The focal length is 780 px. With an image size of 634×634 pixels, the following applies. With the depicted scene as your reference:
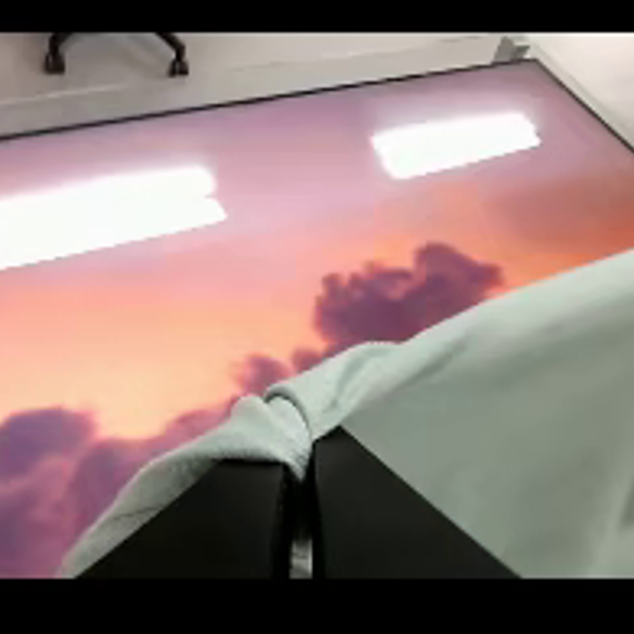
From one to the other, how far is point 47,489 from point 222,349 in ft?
0.748

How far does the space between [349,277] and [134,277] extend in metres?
0.249

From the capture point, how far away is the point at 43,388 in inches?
29.37

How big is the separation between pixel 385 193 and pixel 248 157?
0.611 feet

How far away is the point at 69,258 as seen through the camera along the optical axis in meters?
0.854

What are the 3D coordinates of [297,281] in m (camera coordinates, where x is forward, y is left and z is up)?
(0.905, 0.023, 0.041)

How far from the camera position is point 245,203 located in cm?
96.9

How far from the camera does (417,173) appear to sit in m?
1.080

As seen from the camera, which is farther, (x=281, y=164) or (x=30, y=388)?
(x=281, y=164)

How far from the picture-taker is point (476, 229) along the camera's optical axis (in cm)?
103.3

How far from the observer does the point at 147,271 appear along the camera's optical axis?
2.840 feet

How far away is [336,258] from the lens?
943 millimetres

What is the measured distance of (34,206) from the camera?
890 millimetres

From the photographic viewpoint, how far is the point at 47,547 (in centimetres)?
65.4

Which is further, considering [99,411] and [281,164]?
[281,164]

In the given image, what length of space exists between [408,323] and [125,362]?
32.3cm

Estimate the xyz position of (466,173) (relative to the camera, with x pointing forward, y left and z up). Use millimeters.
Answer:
(1103, -210, 201)

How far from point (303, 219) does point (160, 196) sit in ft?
0.582

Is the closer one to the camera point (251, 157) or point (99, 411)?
point (99, 411)

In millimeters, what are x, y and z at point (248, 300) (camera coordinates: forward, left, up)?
(871, 76, 18)

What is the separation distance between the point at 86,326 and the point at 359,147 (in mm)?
480
